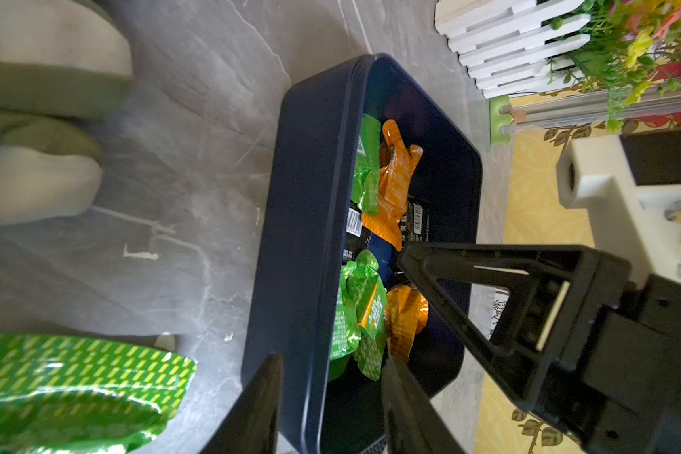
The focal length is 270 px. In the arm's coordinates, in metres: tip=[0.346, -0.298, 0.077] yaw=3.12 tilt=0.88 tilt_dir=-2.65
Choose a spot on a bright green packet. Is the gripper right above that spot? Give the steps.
Bright green packet: at (47, 400)
Going straight down, the gripper lands at: (231, 311)
Gap right in the image ≈ -0.069 m
Gap up in the image ≈ -0.007 m
Image right, in the arm's axes = (cos(yaw), sin(yaw)) = (cos(3.12), sin(3.12)) = (-1.000, 0.022)
Image up, in the arm's axes = (-sin(yaw), cos(yaw)) = (-0.022, -1.000)
Move = gap right × image right + gap up × image up = -0.069 × (-1.000, 0.022) + (-0.007) × (-0.022, -1.000) = (0.069, 0.005) m
Target = tip + move = (0.346, -0.298) + (0.069, 0.005) = (0.415, -0.293) m
Length of the move = √(0.069² + 0.005²) = 0.069 m
Lined up (within 0.02 m)? 0.069 ≥ 0.02, so no
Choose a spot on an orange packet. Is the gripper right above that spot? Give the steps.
Orange packet: at (395, 173)
Going straight down, the gripper lands at: (231, 311)
Gap right in the image ≈ 0.131 m
Gap up in the image ≈ 0.074 m
Image right, in the arm's axes = (cos(yaw), sin(yaw)) = (cos(3.12), sin(3.12)) = (-1.000, 0.022)
Image up, in the arm's axes = (-sin(yaw), cos(yaw)) = (-0.022, -1.000)
Move = gap right × image right + gap up × image up = 0.131 × (-1.000, 0.022) + 0.074 × (-0.022, -1.000) = (-0.133, -0.071) m
Target = tip + move = (0.346, -0.298) + (-0.133, -0.071) = (0.213, -0.369) m
Length of the move = √((-0.133)² + (-0.071)²) = 0.151 m
Lined up (within 0.02 m)? 0.151 ≥ 0.02, so no
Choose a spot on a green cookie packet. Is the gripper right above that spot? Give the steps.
Green cookie packet: at (365, 288)
Going straight down, the gripper lands at: (231, 311)
Gap right in the image ≈ 0.088 m
Gap up in the image ≈ -0.004 m
Image right, in the arm's axes = (cos(yaw), sin(yaw)) = (cos(3.12), sin(3.12)) = (-1.000, 0.022)
Image up, in the arm's axes = (-sin(yaw), cos(yaw)) = (-0.022, -1.000)
Move = gap right × image right + gap up × image up = 0.088 × (-1.000, 0.022) + (-0.004) × (-0.022, -1.000) = (-0.088, 0.006) m
Target = tip + move = (0.346, -0.298) + (-0.088, 0.006) = (0.258, -0.292) m
Length of the move = √((-0.088)² + 0.006²) = 0.088 m
Lined up (within 0.02 m)? 0.088 ≥ 0.02, so no
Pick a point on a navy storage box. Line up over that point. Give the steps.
Navy storage box: at (351, 89)
Going straight down, the gripper lands at: (231, 311)
Gap right in the image ≈ 0.036 m
Gap up in the image ≈ 0.104 m
Image right, in the arm's axes = (cos(yaw), sin(yaw)) = (cos(3.12), sin(3.12)) = (-1.000, 0.022)
Image up, in the arm's axes = (-sin(yaw), cos(yaw)) = (-0.022, -1.000)
Move = gap right × image right + gap up × image up = 0.036 × (-1.000, 0.022) + 0.104 × (-0.022, -1.000) = (-0.038, -0.103) m
Target = tip + move = (0.346, -0.298) + (-0.038, -0.103) = (0.308, -0.401) m
Length of the move = √((-0.038)² + (-0.103)²) = 0.110 m
Lined up to begin with (within 0.02 m)? 0.110 ≥ 0.02, so no
